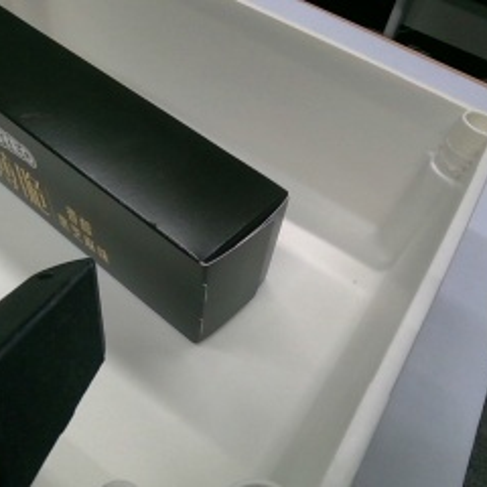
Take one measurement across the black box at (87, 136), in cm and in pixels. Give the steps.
Physical size ~ 6.9 cm
Edges: (33, 208), (126, 87)
Size in pixels = sqrt((126 - 33)**2 + (208 - 87)**2) = 153 px
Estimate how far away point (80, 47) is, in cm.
28.4
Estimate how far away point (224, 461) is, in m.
0.153
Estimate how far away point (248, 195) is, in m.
0.159
